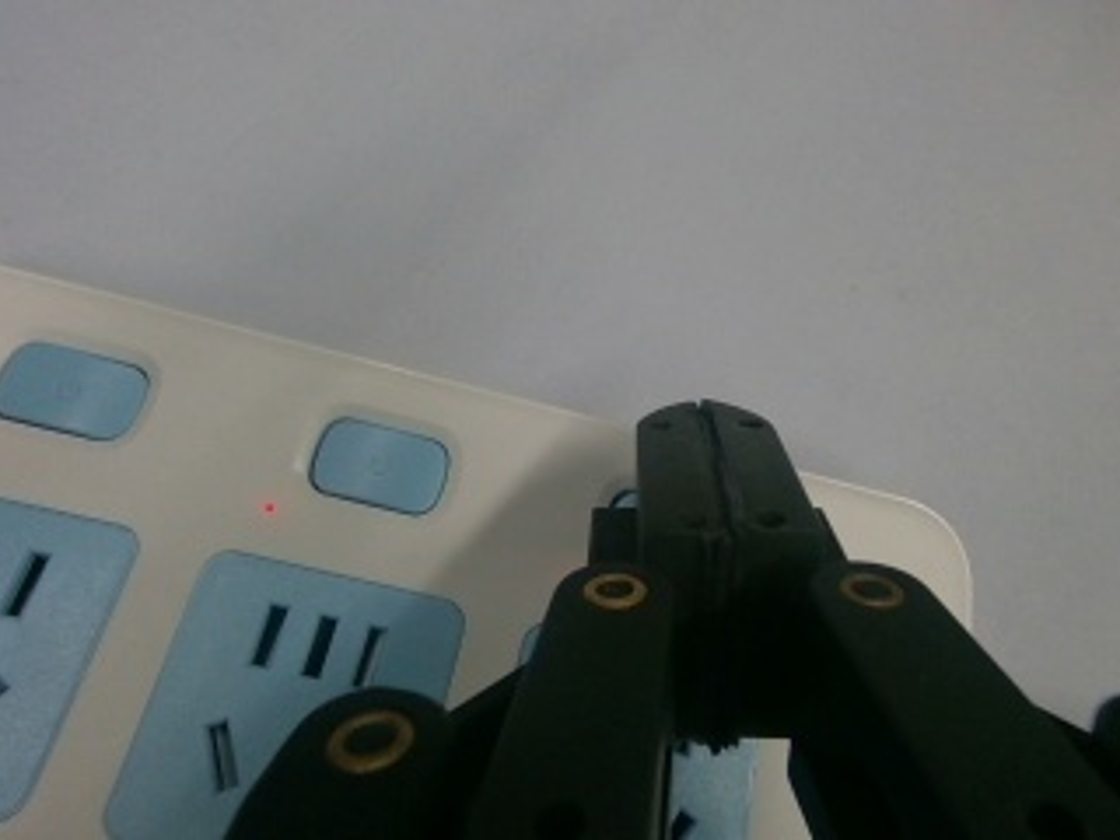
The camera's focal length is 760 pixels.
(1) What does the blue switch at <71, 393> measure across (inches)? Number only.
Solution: 0.5
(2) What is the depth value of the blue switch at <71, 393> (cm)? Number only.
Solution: 10.2
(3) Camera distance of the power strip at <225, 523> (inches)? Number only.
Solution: 4.0
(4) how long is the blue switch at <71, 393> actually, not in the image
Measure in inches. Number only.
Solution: 0.7
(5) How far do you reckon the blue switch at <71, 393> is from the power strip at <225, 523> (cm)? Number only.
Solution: 2.8
